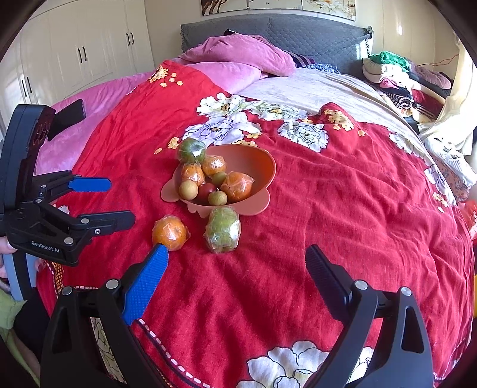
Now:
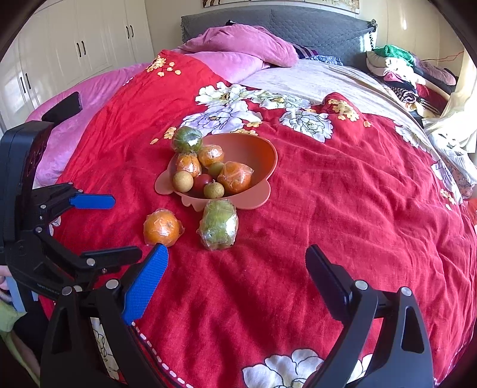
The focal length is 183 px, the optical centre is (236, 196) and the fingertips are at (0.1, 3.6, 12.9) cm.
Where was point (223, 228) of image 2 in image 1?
[227, 232]
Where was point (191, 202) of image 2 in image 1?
[196, 209]
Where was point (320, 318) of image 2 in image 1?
[317, 312]
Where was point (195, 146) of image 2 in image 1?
[199, 157]
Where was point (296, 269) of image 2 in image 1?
[294, 269]
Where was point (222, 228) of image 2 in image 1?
[226, 232]
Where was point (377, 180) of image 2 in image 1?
[369, 187]
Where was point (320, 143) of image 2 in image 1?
[316, 153]
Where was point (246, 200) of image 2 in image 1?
[247, 207]
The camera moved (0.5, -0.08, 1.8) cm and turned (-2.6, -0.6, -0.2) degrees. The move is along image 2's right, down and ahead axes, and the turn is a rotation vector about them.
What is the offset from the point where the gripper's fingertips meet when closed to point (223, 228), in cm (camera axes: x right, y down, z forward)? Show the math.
In image 1: (227, 232)
Lens distortion: small
Corrected for the turn = (227, 232) rotated by (2.6, 0.6, 0.2) degrees = (229, 223)
Shift in x = 229 - 223 = 6 px, too small to triangulate
Depth ≈ 16.9 cm
Right of the camera = (x - centre x) * depth / focal length = (223 - 236) * 16.9 / 183 = -1.2 cm
Down from the camera = (y - centre y) * depth / focal length = (228 - 196) * 16.9 / 183 = 3.0 cm
Offset = (right, down, depth) - fingertips = (-1.2, 3.0, 16.9) - (0.1, 3.6, 12.9) = (-1.3, -0.6, 4.0) cm
If I closed now, would that point be between the fingertips? no
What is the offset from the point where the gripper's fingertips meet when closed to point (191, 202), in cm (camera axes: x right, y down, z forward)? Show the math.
In image 1: (196, 209)
Lens distortion: small
Corrected for the turn = (196, 209) rotated by (2.6, 0.6, 0.2) degrees = (198, 201)
Shift in x = 198 - 191 = 7 px, too small to triangulate
Depth ≈ 20.4 cm
Right of the camera = (x - centre x) * depth / focal length = (191 - 236) * 20.4 / 183 = -5.0 cm
Down from the camera = (y - centre y) * depth / focal length = (202 - 196) * 20.4 / 183 = 0.7 cm
Offset = (right, down, depth) - fingertips = (-5.0, 0.7, 20.4) - (0.1, 3.6, 12.9) = (-5.1, -2.9, 7.5) cm
If I closed now, would that point be between the fingertips? no
